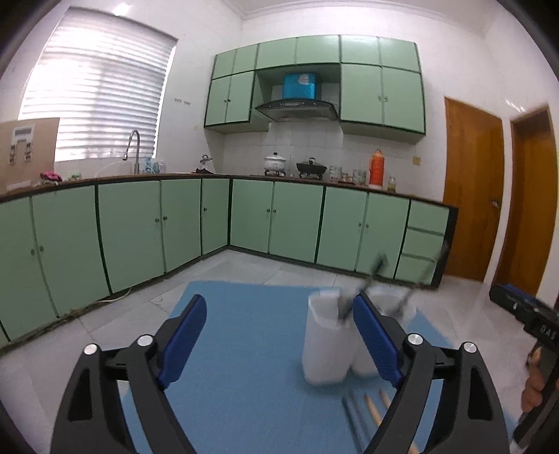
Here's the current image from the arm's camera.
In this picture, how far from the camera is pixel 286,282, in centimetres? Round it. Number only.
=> 164
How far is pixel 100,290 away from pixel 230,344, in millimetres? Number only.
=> 1193
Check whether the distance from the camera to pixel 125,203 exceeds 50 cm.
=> yes
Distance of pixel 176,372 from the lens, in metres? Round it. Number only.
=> 0.07
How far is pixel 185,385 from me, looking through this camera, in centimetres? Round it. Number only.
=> 22
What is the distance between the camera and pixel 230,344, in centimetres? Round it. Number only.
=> 32
